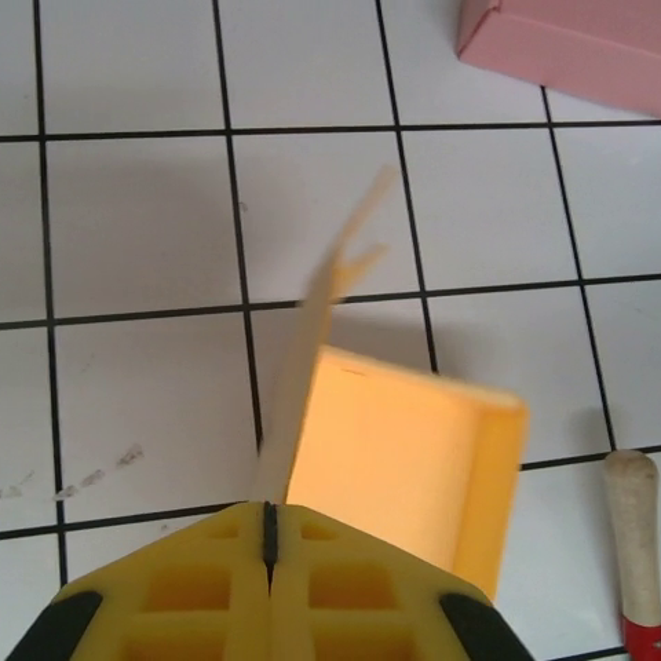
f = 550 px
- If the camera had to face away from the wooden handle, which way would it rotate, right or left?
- Left.
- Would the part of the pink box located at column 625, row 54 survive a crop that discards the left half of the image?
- Yes.
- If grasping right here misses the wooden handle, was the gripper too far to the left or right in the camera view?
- Left.
